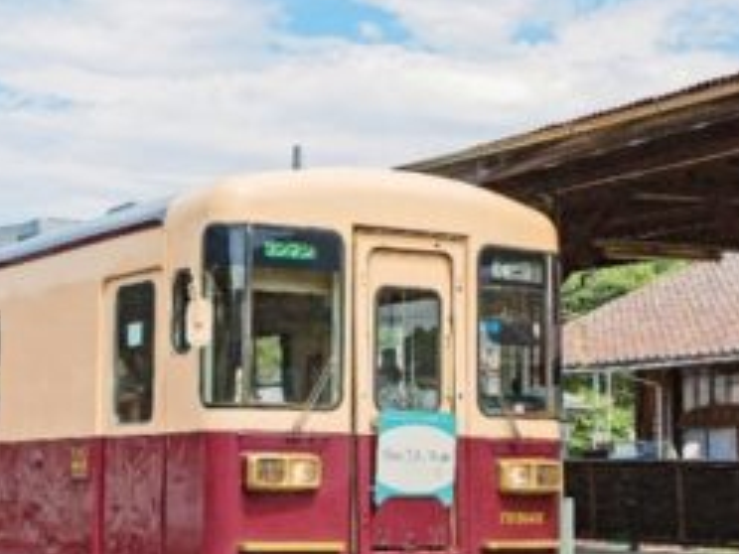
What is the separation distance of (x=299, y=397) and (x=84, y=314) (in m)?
1.62

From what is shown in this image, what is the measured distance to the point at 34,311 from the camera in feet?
36.1

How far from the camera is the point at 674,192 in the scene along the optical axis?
50.8 feet

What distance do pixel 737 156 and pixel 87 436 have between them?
557 cm

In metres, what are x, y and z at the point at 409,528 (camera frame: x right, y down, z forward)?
(0.21, 1.34, 9.65)

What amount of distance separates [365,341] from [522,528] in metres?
1.47

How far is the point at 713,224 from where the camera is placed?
55.7 ft

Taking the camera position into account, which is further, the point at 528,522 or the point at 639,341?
the point at 639,341

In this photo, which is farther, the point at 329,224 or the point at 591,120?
the point at 591,120

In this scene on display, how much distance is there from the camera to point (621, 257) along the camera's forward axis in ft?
59.2

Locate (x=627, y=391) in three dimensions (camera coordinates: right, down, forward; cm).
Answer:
(548, 244, 3867)

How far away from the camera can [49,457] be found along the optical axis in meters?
10.7

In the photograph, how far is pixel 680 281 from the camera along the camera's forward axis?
107 feet

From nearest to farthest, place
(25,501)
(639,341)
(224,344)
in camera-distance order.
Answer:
(224,344) → (25,501) → (639,341)

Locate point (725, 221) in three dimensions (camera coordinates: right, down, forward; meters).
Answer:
(3.23, -0.50, 16.53)

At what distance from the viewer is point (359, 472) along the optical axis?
9.51 meters

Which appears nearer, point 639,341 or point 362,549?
point 362,549

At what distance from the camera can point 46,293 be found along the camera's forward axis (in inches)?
428

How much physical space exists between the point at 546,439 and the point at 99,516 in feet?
8.45

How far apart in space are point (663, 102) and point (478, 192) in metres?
1.80

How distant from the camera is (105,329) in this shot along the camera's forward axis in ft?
33.4

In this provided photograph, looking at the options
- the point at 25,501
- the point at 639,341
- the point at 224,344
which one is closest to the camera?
the point at 224,344

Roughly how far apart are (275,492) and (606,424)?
24.8 m
